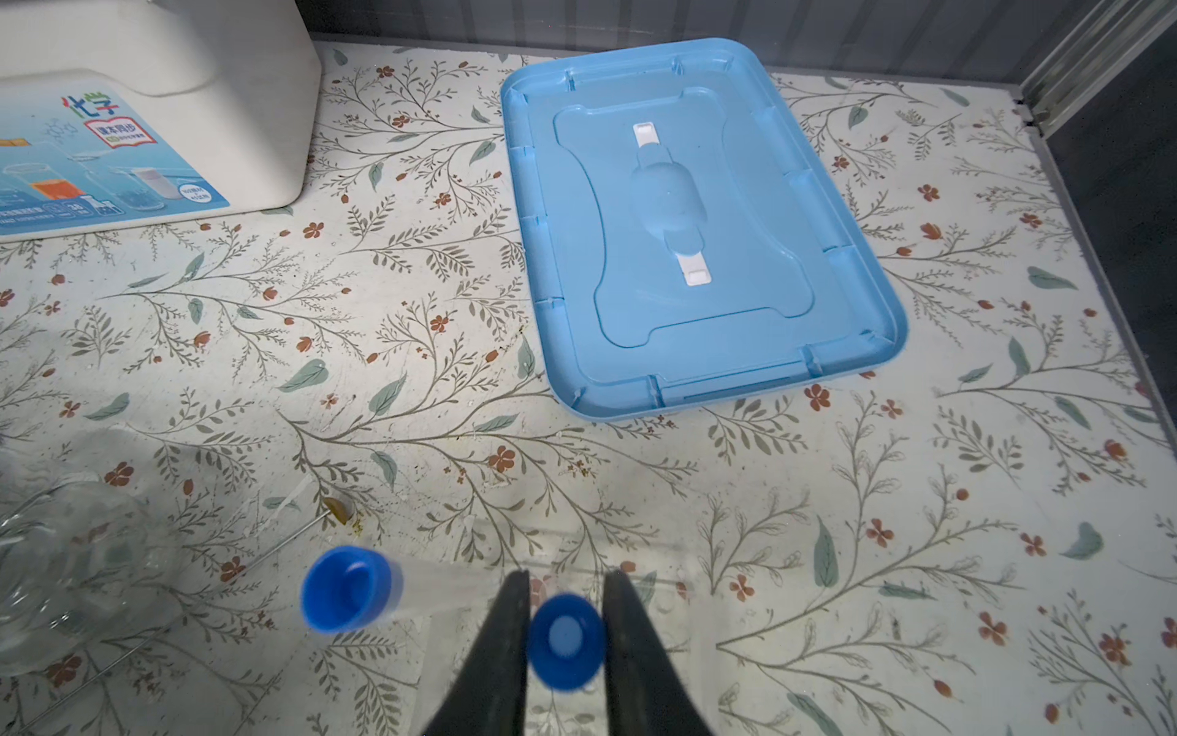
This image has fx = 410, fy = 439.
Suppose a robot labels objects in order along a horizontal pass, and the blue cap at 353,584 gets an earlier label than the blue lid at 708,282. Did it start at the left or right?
left
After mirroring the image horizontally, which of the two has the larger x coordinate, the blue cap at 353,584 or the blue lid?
the blue cap
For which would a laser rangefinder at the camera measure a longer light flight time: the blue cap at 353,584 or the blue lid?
the blue lid
